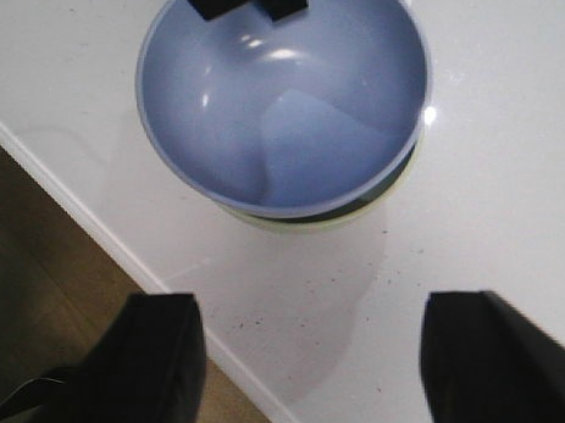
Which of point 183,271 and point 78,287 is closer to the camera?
point 183,271

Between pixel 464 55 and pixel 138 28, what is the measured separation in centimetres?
22.4

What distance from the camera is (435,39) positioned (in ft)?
1.334

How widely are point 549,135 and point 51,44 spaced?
334mm

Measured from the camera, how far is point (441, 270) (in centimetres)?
34.5

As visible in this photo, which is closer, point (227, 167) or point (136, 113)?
point (227, 167)

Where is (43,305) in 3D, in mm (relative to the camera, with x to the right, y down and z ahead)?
(-429, 167, 1111)

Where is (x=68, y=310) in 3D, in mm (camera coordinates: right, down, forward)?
(-382, 176, 1107)

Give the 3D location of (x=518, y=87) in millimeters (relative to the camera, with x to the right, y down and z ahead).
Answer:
(155, -82, 390)

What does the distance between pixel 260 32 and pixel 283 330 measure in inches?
6.58

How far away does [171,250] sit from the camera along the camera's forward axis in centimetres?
35.4

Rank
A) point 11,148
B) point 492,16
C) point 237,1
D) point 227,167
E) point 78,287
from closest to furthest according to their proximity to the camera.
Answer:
point 237,1, point 227,167, point 11,148, point 492,16, point 78,287

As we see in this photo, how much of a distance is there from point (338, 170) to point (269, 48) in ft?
0.266

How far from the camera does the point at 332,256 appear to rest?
350 millimetres

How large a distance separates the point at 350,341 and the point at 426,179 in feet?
0.359

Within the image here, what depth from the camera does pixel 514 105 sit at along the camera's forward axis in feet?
1.264

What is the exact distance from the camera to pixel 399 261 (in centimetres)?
34.7

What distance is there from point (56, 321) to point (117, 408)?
1097 millimetres

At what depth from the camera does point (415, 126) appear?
298mm

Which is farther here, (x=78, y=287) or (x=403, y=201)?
(x=78, y=287)

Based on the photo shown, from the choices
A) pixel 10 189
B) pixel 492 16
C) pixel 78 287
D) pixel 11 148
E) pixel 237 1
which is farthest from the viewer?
pixel 10 189

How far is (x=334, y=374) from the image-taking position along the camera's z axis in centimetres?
32.5

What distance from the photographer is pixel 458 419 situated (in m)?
0.092
